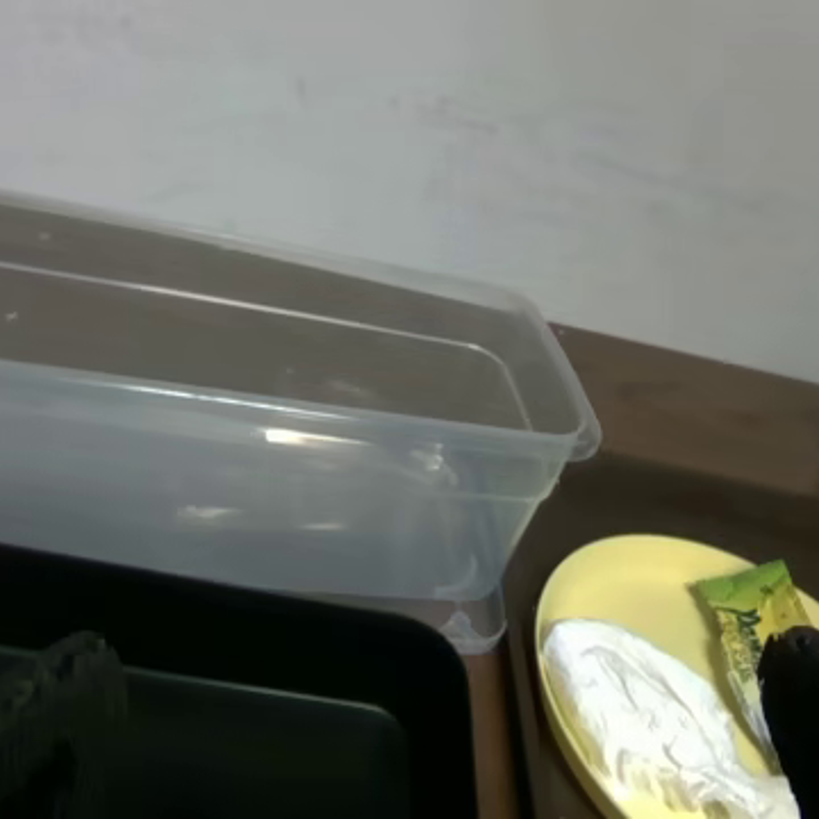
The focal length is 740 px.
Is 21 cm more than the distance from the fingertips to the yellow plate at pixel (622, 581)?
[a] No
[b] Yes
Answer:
[a] No
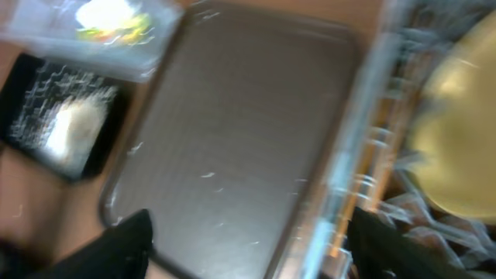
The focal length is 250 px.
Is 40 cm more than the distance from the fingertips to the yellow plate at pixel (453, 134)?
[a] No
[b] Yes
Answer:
[b] Yes
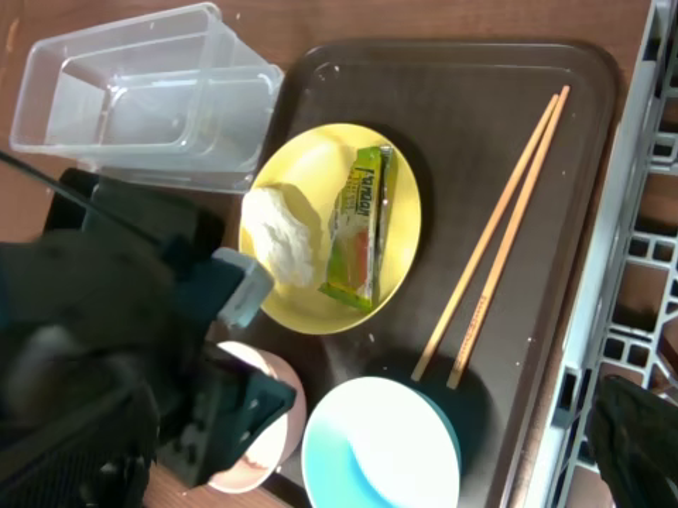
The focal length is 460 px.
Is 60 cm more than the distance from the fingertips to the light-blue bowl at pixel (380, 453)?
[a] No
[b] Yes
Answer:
[b] Yes
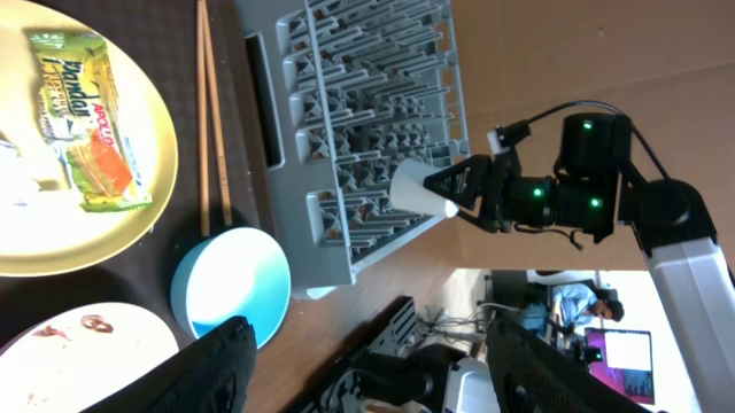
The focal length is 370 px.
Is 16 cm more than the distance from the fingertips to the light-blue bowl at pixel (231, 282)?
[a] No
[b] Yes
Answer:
[a] No
